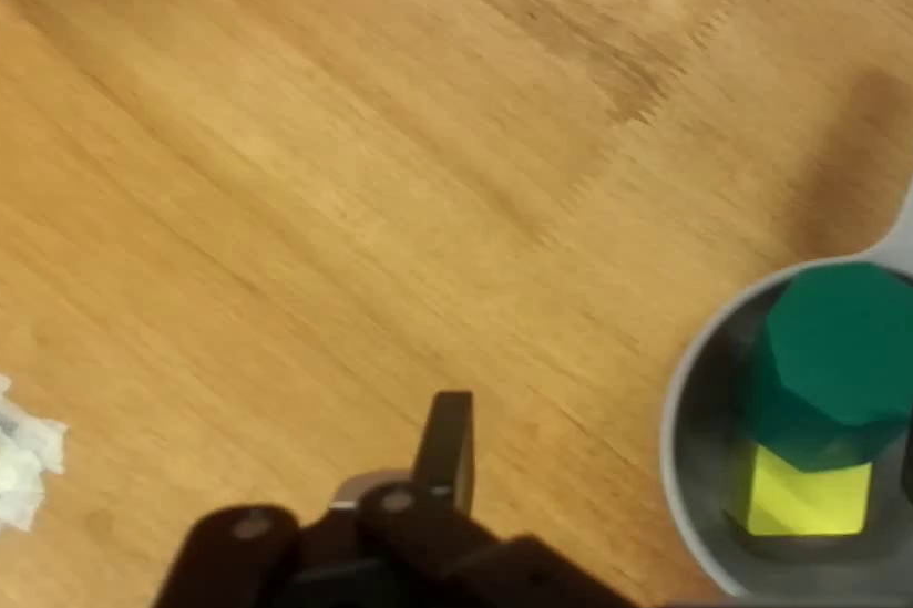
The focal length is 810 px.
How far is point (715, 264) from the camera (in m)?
0.245
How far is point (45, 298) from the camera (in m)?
0.253
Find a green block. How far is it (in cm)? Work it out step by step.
Position in the image: (850, 354)
Opposite edges: (783, 458), (902, 280)
Span in the image = √((902 - 783)² + (458 - 280)²) = 214 px
True span ≈ 4.9 cm
Distance = focal length · true span / span in the image = 810 · 4.9 / 214 = 18.5 cm
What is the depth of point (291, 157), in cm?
25.1
